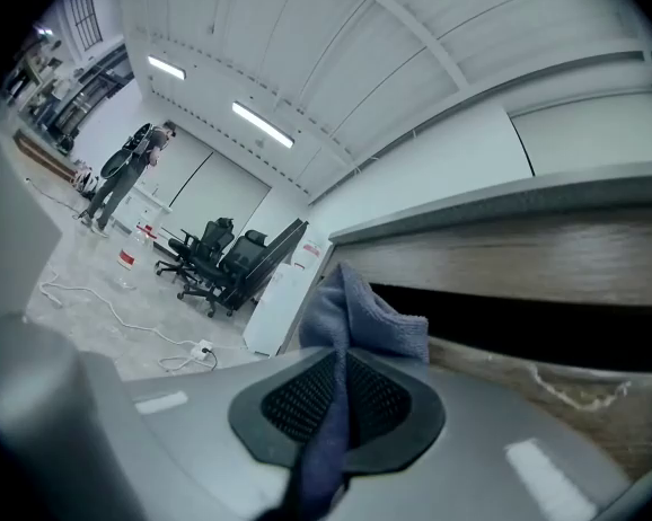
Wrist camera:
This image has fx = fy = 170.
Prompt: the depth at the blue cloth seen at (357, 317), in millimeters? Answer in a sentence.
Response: The range from the camera to the blue cloth seen at (357, 317) is 102 mm.

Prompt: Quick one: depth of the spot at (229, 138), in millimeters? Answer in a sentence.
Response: The camera is separated from the spot at (229, 138) by 3099 mm.

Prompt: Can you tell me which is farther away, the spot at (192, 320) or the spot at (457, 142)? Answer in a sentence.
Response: Between the spot at (192, 320) and the spot at (457, 142), the object deeper in the scene is the spot at (192, 320).

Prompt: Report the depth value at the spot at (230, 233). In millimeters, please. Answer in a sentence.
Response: The spot at (230, 233) lies at roughly 2498 mm from the camera.

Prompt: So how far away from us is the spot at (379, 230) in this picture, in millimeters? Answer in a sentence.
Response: From the lens, the spot at (379, 230) is about 160 mm away.

